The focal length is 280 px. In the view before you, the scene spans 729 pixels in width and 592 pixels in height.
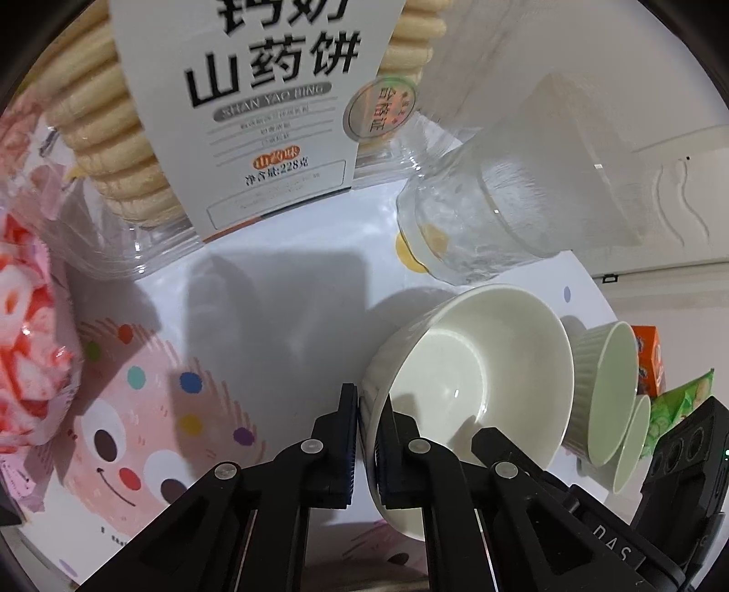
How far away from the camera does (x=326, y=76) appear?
0.063 metres

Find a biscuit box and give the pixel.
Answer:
[255, 104]

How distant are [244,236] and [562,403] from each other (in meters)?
0.185

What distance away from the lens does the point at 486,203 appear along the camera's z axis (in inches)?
3.94

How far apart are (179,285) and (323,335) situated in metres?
0.076

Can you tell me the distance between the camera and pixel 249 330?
0.403ft

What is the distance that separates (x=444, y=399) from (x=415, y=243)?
0.088 m

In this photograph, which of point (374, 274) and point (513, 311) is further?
point (374, 274)

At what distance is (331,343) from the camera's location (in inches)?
5.32

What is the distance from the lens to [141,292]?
0.339ft

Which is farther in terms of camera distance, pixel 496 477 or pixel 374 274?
pixel 374 274

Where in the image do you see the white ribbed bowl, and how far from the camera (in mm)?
(473,378), 155 mm

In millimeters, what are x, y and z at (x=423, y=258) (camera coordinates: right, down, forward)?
(30, -30, 146)

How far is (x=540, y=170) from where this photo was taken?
0.072m

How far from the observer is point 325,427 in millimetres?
87

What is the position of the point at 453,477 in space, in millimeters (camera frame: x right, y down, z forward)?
(23, 44, 64)

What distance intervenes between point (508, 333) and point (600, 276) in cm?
145.2

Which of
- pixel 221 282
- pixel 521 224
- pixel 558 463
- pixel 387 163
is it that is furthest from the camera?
pixel 558 463

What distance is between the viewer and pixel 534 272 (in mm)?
184
